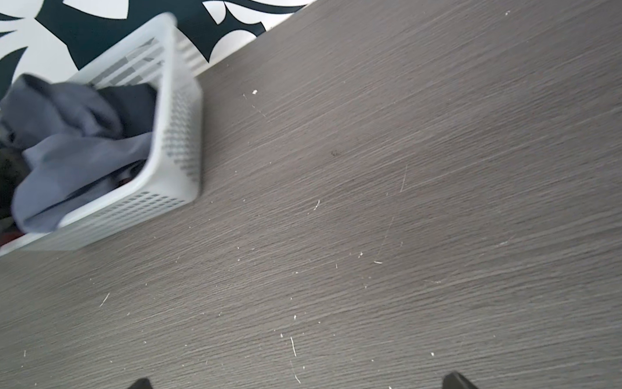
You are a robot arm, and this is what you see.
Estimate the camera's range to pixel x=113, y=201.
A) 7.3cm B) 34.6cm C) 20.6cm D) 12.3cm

B

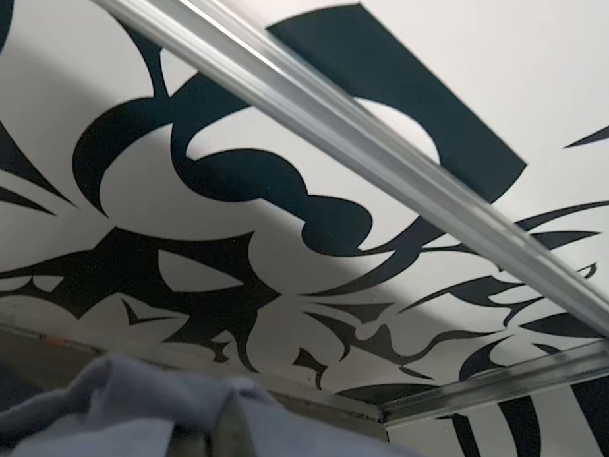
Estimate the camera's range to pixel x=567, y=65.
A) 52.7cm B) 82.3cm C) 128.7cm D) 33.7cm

D

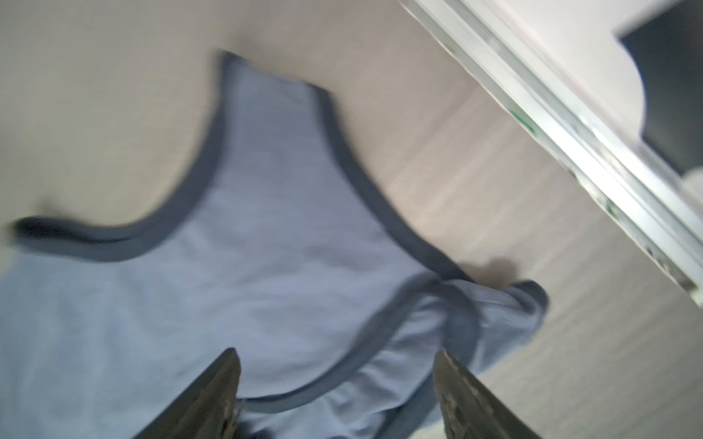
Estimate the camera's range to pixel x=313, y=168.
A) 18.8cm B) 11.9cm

A

